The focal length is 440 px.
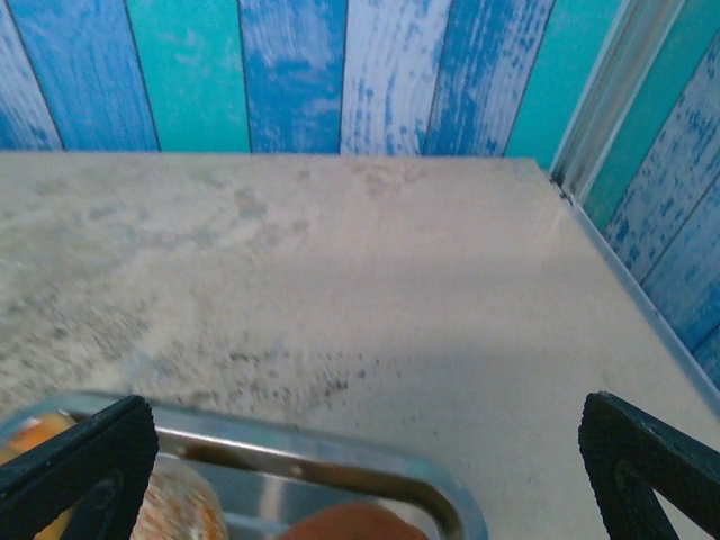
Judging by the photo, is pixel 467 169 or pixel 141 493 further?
pixel 467 169

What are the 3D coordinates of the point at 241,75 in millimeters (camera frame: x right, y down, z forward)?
(-114, -184, 421)

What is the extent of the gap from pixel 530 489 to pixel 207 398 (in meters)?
0.190

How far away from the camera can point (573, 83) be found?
0.455m

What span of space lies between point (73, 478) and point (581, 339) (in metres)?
0.321

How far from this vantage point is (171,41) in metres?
0.395

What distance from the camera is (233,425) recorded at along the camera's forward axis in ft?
0.805

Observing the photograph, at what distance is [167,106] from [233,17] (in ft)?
0.363

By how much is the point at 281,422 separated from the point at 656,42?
0.452 metres

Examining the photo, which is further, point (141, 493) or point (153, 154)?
point (153, 154)

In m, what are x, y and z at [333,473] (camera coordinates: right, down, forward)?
(-0.014, 0.110, 0.234)

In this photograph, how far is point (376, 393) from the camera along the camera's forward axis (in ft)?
0.896

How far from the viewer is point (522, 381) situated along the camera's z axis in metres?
0.287

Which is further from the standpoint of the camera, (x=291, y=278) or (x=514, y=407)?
(x=291, y=278)

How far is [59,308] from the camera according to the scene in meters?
0.298

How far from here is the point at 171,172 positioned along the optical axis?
0.423 m

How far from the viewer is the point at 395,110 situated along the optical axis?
1.509ft

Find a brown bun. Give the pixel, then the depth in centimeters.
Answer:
(354,523), 18.7 centimeters
